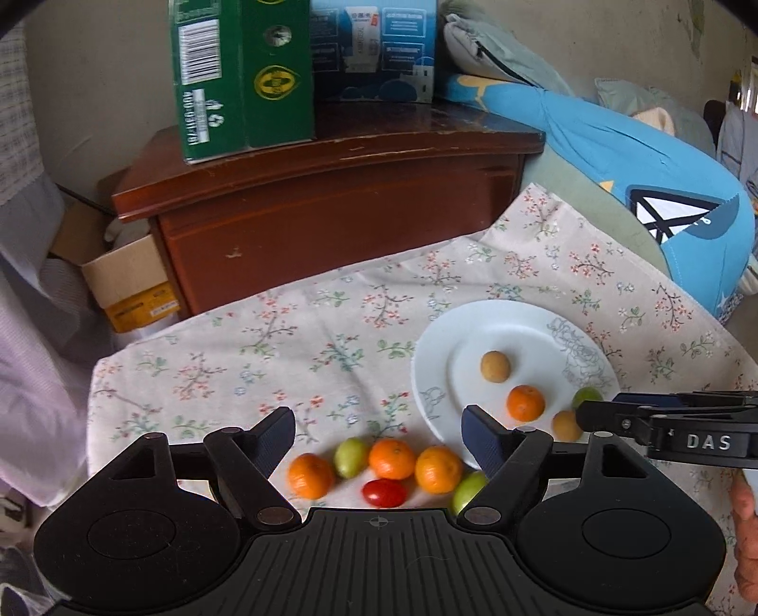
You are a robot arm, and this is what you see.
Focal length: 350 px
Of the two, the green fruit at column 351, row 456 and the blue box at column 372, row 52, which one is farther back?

The blue box sits farther back.

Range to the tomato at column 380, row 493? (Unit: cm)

Somewhere near 21.9 cm.

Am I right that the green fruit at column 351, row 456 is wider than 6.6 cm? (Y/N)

N

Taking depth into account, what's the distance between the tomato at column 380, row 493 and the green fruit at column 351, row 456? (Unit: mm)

Somewhere around 33 mm.

